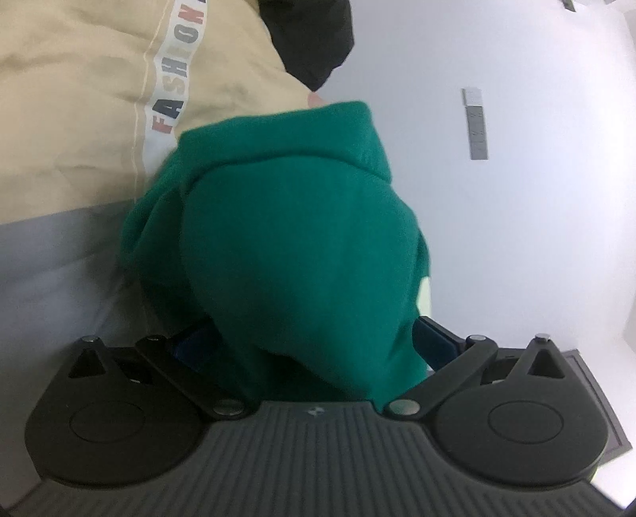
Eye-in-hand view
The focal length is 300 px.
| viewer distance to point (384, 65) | 1.31 m |
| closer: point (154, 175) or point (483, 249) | point (154, 175) |
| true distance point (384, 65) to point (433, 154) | 0.53 m |
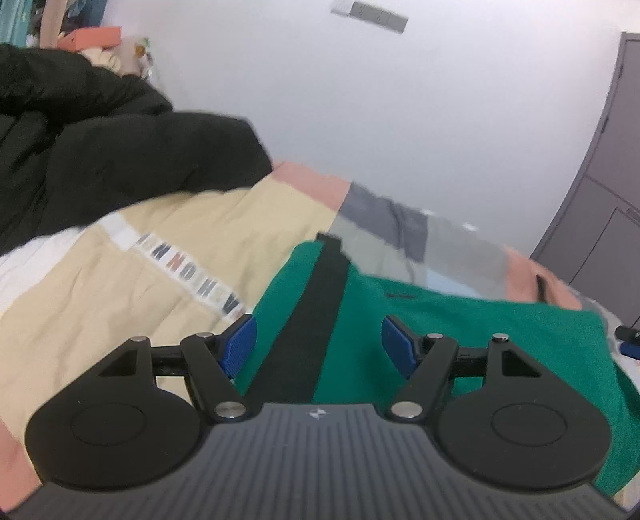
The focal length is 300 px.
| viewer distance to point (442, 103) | 1.30 m |
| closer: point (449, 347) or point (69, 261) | point (449, 347) |
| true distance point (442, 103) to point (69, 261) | 1.58 m |
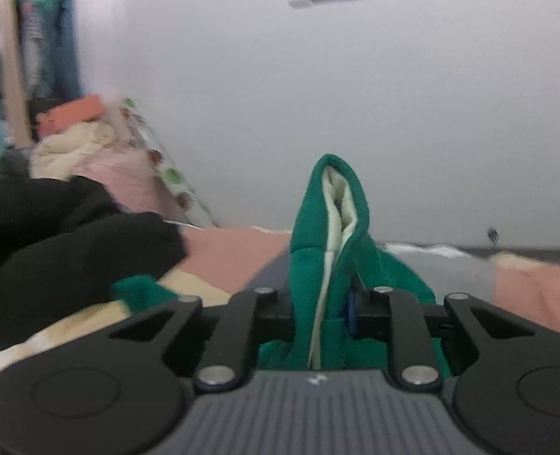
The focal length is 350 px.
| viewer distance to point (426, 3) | 1.05 m |
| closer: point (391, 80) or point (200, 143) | point (391, 80) |
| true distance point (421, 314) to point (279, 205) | 1.67 m |
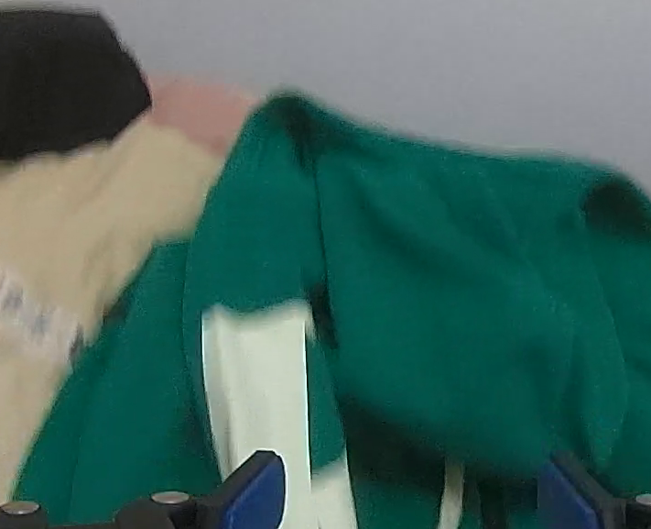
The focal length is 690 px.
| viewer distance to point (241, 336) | 0.35 m |
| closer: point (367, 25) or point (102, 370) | point (102, 370) |
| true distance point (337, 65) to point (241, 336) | 1.44 m |
